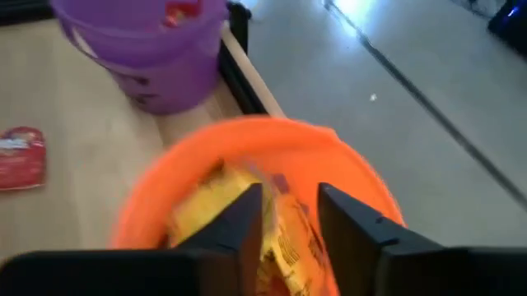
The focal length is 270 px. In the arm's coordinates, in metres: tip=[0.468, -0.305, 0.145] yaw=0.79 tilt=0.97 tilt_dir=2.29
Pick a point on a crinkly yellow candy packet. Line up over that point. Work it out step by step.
Crinkly yellow candy packet: at (284, 242)
Going straight down, the gripper lands at: (278, 234)
Gap right in the picture ≈ 0.004 m
Gap up in the picture ≈ -0.004 m
Picture right, in the arm's axes = (cos(yaw), sin(yaw)) = (cos(0.79), sin(0.79)) = (0.704, 0.710)
Picture up, in the arm's axes = (-sin(yaw), cos(yaw)) = (-0.710, 0.704)
Move = gap right × picture right + gap up × picture up = 0.004 × (0.704, 0.710) + (-0.004) × (-0.710, 0.704) = (0.006, 0.000) m
Target = tip + move = (0.468, -0.305) + (0.006, 0.000) = (0.474, -0.305) m
Length of the move = √(0.006² + 0.000²) = 0.006 m
Already lined up (within 0.02 m)? 0.006 < 0.02, so yes
